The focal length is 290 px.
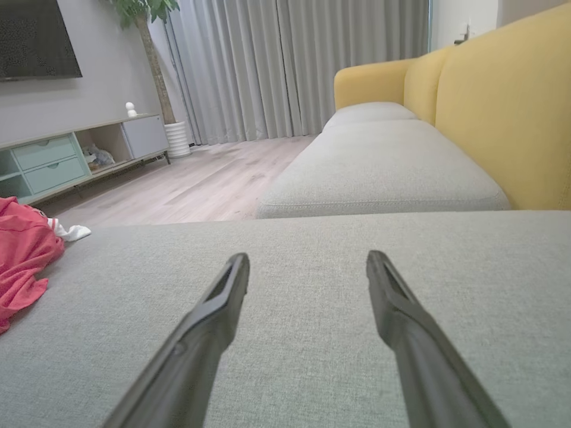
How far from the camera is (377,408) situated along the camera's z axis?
0.170 m

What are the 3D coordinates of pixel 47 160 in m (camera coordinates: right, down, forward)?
(-1.545, -0.344, 1.983)

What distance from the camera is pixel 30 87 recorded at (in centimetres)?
224.2

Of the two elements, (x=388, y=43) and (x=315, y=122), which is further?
(x=315, y=122)

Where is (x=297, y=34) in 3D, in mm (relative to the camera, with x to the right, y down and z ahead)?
(133, -1993, 3396)

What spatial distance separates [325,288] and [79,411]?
21.5 cm

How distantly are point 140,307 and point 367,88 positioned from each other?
2790 mm

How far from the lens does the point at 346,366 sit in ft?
0.652

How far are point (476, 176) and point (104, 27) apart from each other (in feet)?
11.524

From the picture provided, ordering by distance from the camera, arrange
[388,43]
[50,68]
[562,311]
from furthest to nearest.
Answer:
[388,43] > [50,68] > [562,311]

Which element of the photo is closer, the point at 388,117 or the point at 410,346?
the point at 410,346

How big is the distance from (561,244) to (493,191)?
30.6cm

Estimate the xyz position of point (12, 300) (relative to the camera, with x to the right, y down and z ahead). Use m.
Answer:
(-0.305, 0.097, 0.327)

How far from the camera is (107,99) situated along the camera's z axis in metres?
2.887

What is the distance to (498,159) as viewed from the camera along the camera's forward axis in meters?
0.698

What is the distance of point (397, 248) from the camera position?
328 millimetres

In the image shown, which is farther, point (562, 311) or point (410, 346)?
point (562, 311)

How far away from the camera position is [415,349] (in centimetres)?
6.5

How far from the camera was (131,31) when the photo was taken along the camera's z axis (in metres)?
3.216

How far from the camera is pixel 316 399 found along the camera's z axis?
0.182 meters

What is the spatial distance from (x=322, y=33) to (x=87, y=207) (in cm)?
290.8

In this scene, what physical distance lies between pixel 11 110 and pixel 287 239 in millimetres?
2671

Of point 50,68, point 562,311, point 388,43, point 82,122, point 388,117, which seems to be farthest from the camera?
point 388,43
